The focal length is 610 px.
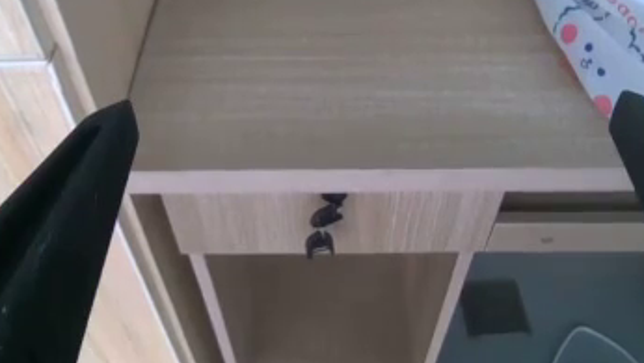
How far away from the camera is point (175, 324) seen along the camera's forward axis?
2.145ft

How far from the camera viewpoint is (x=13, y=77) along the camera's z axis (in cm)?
37.0

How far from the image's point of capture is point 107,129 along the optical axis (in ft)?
0.379

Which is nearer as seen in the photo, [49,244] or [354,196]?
[49,244]

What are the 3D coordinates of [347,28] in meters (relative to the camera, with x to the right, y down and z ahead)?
(0.022, -0.134, 0.538)

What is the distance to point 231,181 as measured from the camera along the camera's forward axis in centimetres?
45.0

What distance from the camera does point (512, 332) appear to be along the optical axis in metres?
1.056

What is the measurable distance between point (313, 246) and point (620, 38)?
282mm

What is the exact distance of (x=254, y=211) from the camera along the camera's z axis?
0.496 meters

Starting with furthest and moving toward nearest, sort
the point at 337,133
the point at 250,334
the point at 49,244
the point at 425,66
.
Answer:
the point at 250,334 > the point at 425,66 > the point at 337,133 > the point at 49,244

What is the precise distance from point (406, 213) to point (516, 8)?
222mm

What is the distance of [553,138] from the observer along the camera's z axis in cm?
46.5

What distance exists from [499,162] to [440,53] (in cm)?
12.2

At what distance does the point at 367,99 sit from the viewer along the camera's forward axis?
1.598ft

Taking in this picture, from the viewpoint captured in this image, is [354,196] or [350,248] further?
[350,248]

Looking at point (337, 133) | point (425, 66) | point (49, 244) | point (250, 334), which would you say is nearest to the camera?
point (49, 244)

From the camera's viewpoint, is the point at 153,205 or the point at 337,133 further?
the point at 153,205

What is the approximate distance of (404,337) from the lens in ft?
3.059

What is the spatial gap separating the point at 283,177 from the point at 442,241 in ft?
0.566

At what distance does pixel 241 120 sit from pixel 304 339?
0.539 m

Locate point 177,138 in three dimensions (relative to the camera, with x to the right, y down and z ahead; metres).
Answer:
(-0.109, -0.031, 0.461)

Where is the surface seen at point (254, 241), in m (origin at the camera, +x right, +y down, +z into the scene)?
(-0.059, 0.052, 0.533)

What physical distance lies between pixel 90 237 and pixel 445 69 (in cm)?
44.0
